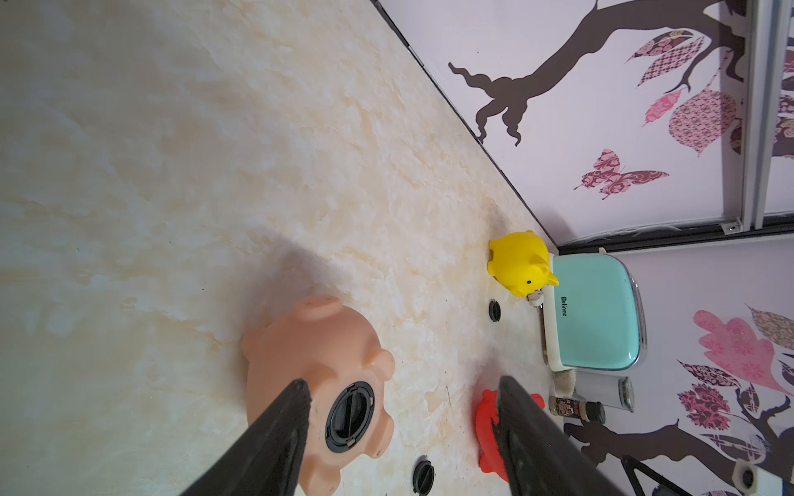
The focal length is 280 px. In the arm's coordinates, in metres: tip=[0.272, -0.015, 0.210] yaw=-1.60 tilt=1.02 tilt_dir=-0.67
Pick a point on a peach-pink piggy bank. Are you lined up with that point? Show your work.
Peach-pink piggy bank: at (318, 356)
Spot straight below the gripper: (262, 360)
Offset right in the picture ≈ 0.024 m
Offset up in the picture ≈ 0.003 m
Picture right, in the arm's axes = (cos(yaw), sin(yaw)) = (cos(-1.60), sin(-1.60)) = (-0.029, -1.000)
Picture up, in the arm's axes = (-sin(yaw), cos(yaw)) = (1.000, -0.029)
Move = offset right × picture right + offset up × picture up = 0.024 × (-0.029, -1.000) + 0.003 × (1.000, -0.029) = (0.002, -0.024) m
New position = tip + move = (0.272, -0.015) + (0.002, -0.024) = (0.274, -0.039) m
Distance to move = √(0.002² + (-0.024)²) = 0.024 m
Lined up (within 0.02 m)? 0.024 ≥ 0.02, so no
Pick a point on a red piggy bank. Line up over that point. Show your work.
Red piggy bank: at (485, 429)
Spot straight below the gripper: (262, 360)
Offset right in the picture ≈ 0.357 m
Offset up in the picture ≈ -0.124 m
Picture right, in the arm's axes = (cos(yaw), sin(yaw)) = (cos(-1.60), sin(-1.60)) = (-0.029, -1.000)
Picture up, in the arm's axes = (-sin(yaw), cos(yaw)) = (1.000, -0.029)
Move = offset right × picture right + offset up × picture up = 0.357 × (-0.029, -1.000) + (-0.124) × (1.000, -0.029) = (-0.134, -0.353) m
New position = tip + move = (0.272, -0.015) + (-0.134, -0.353) = (0.138, -0.368) m
Distance to move = √((-0.134)² + (-0.353)²) = 0.378 m
Already lined up (within 0.02 m)? 0.378 ≥ 0.02, so no
